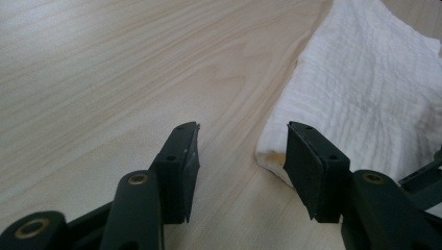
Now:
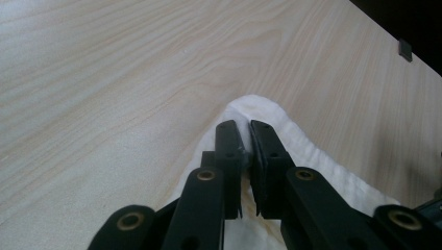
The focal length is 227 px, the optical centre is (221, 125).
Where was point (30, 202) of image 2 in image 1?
[222, 49]
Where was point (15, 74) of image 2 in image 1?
out of view
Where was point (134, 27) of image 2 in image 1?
out of view
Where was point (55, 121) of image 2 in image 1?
[222, 17]
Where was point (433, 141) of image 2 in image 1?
out of view
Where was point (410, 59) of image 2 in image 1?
out of view
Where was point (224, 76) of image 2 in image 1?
[308, 10]
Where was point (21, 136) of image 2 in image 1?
[209, 21]
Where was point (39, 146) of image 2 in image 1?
[218, 27]
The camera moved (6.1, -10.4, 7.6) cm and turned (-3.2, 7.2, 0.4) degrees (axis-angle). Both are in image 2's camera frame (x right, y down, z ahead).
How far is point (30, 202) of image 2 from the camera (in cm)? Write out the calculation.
In image 1: (222, 49)
Lens distortion: small
Corrected for the turn = (222, 49) rotated by (3.2, -7.2, -0.4) degrees = (192, 34)
Disparity in y = 34 - 202 = -168 px
Pixels from centre = 34 - 125 = -91 px
Depth = (focal length * move down - pixels from centre * move ahead) / disparity = (227 * (-10.4) - (-91) * 7.6) / (-168) = (-2360.8 - (-691.6)) / (-168) = -1669.2 / (-168) = 9.9 cm
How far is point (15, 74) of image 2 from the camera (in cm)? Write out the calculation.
In image 1: out of view, so can't triangulate
Estimated depth ≈ 11.8 cm
